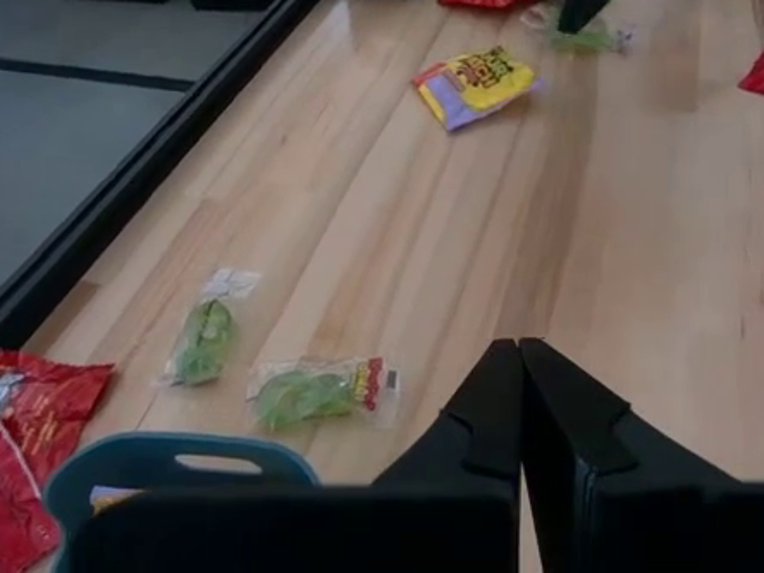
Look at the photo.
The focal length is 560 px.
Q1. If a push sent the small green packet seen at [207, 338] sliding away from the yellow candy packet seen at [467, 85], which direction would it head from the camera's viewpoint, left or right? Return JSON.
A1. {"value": "left"}

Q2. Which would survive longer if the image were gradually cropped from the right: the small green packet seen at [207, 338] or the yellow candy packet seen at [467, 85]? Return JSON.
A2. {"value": "the small green packet"}

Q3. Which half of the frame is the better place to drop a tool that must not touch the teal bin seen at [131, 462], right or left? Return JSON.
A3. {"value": "right"}

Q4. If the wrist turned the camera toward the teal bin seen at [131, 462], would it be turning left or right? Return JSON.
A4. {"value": "left"}

